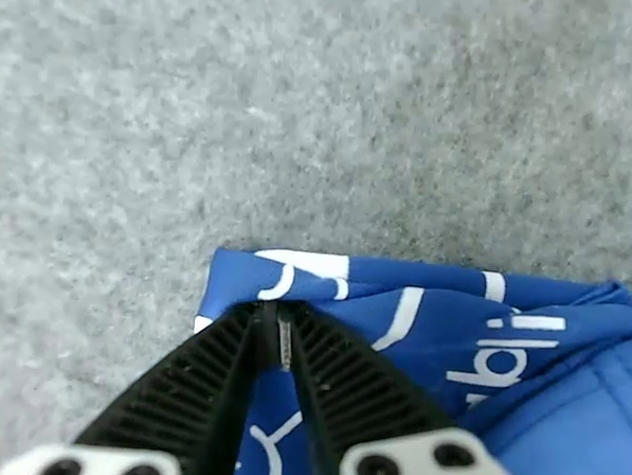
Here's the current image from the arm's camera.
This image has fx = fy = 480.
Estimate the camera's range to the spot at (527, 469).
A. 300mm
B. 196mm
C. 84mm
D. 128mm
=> D
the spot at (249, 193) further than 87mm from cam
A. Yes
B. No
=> A
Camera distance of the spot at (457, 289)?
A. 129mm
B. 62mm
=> A
